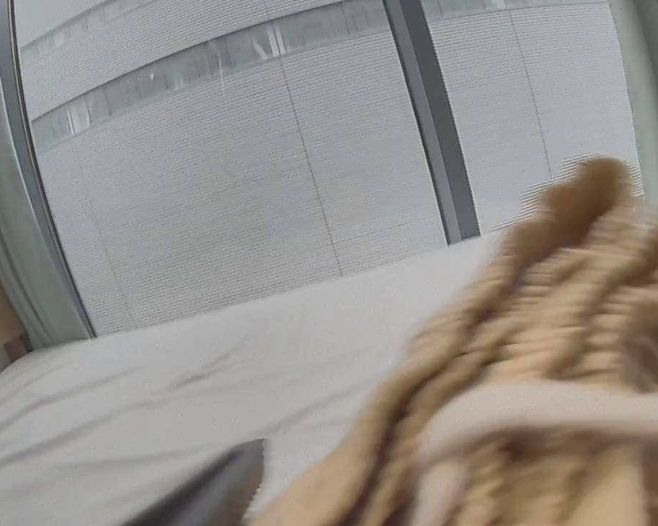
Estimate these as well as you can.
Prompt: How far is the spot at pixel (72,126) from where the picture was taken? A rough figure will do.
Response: About 116 cm.

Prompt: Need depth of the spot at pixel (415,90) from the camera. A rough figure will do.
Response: About 104 cm.

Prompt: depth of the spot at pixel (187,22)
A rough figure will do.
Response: About 107 cm.

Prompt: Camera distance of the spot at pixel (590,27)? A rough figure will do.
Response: About 91 cm.

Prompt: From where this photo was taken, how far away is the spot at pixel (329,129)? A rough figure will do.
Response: About 115 cm.

